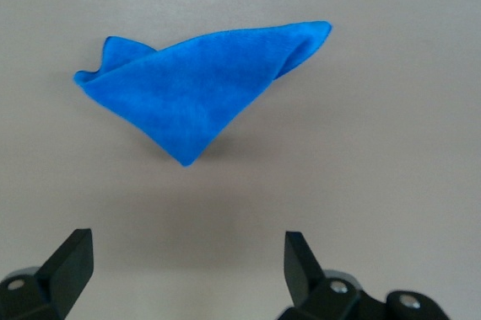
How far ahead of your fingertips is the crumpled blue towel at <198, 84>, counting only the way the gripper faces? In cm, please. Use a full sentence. Along the tool axis, the crumpled blue towel at <198, 84> sits beyond the tool tip by 23.3 cm.
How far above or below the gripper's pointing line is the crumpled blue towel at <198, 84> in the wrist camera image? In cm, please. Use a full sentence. Relative to where the jaws point in the wrist view, the crumpled blue towel at <198, 84> is 7.4 cm up.
